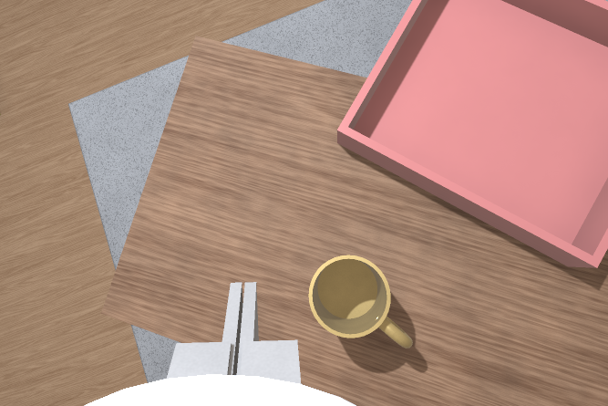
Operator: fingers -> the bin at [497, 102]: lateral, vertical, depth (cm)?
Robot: right 23.9, up 0.0, forward 34.2
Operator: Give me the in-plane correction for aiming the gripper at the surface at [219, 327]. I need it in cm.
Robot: left 4.6, down 21.7
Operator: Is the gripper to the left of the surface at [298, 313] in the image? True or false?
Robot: True.
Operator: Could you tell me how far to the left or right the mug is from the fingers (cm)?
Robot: right 8.9
